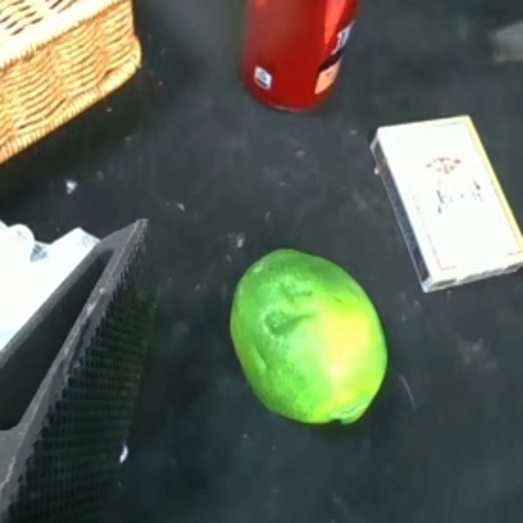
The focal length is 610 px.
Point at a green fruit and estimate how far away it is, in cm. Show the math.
Location: (310, 346)
Edges: (308, 255), (308, 421)
Size in pixels = 421 - 255 = 166 px
Physical size ≈ 7.1 cm
Depth = focal length * physical size / size in pixels = 610 * 7.1 / 166 = 26.1 cm
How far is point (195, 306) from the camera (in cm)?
30.3
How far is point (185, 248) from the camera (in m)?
0.314
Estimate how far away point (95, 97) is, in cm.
33.3
